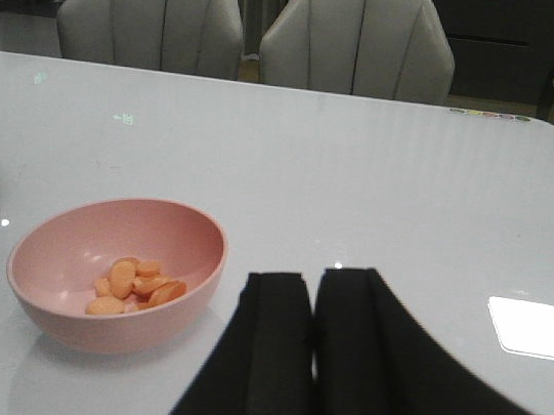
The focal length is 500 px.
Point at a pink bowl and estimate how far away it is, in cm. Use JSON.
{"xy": [54, 264], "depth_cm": 34.6}
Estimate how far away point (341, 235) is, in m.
0.48
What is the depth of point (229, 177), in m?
0.57
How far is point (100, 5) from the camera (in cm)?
131.0
